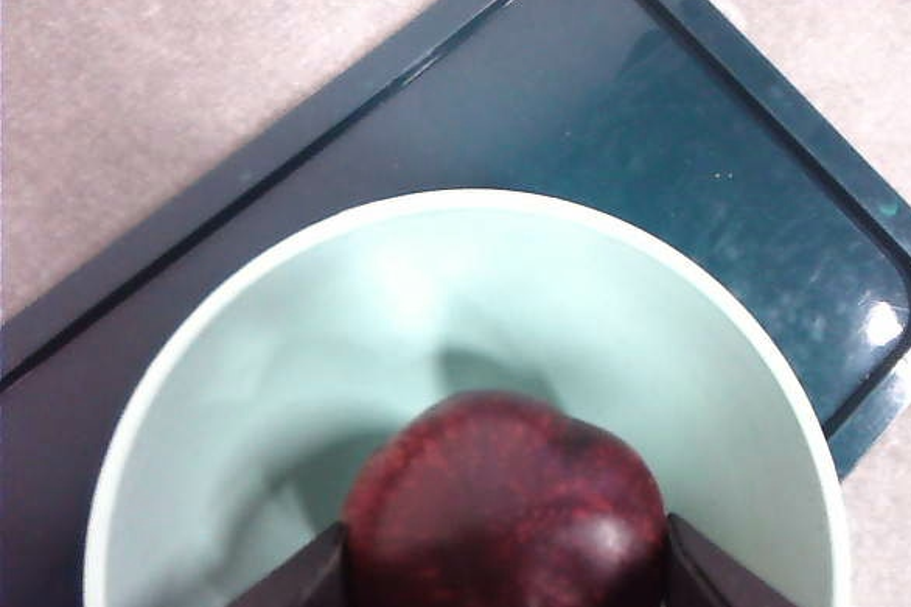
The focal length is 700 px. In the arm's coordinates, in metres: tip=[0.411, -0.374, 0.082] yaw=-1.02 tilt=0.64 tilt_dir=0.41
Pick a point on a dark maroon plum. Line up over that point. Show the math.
Dark maroon plum: at (507, 604)
Where the gripper would land: (515, 539)
Offset right in the picture ~ -0.003 m
Offset up in the picture ~ -0.010 m
Picture right, in the arm's axes = (cos(yaw), sin(yaw)) = (cos(-1.02), sin(-1.02)) = (0.523, -0.852)
Picture up, in the arm's axes = (-sin(yaw), cos(yaw)) = (0.852, 0.523)
Move = offset right * picture right + offset up * picture up = -0.003 * (0.523, -0.852) + (-0.010) * (0.852, 0.523) = (-0.010, -0.003) m
Goal = tip + move = (0.411, -0.374) + (-0.010, -0.003) = (0.401, -0.377) m
Length of the move = sqrt((-0.010)**2 + (-0.003)**2) = 0.010 m
Lined up before the move (within 0.02 m)? 0.010 < 0.02, so yes
